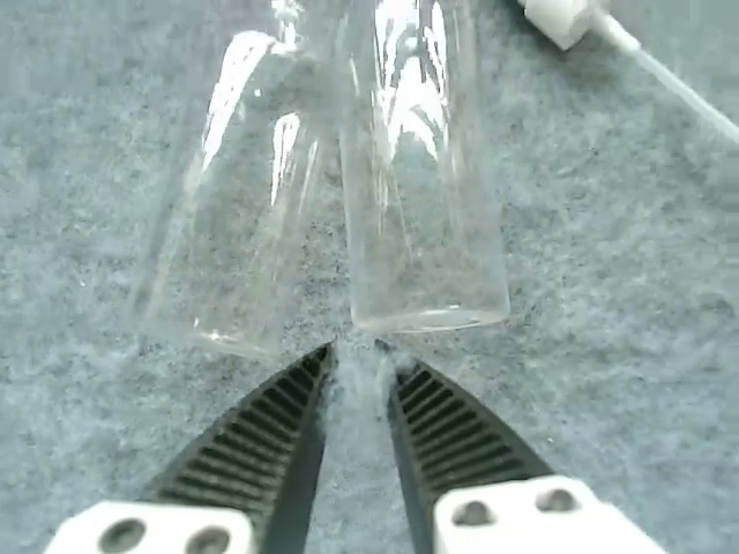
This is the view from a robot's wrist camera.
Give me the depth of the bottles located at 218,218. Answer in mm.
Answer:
The bottles located at 218,218 sits about 168 mm away.
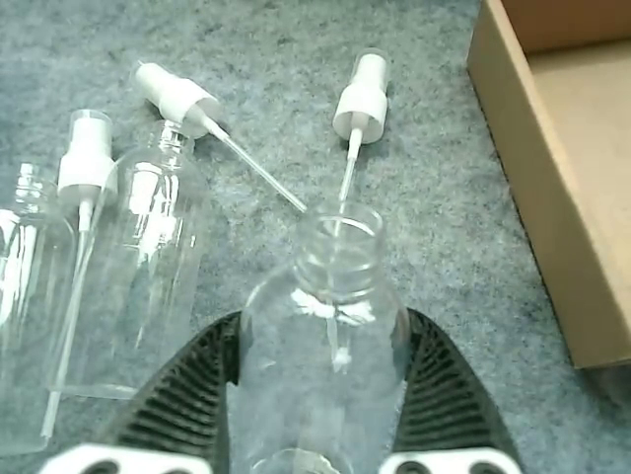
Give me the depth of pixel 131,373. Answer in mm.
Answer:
Pixel 131,373 sits about 175 mm away.
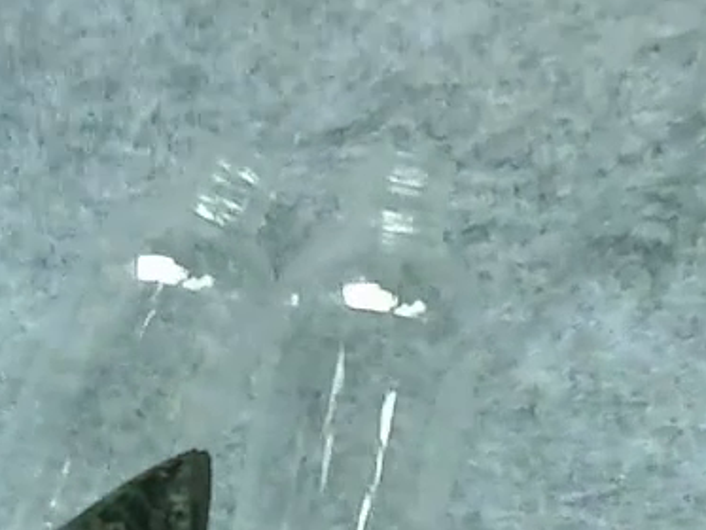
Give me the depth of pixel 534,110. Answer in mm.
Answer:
Pixel 534,110 sits about 179 mm away.
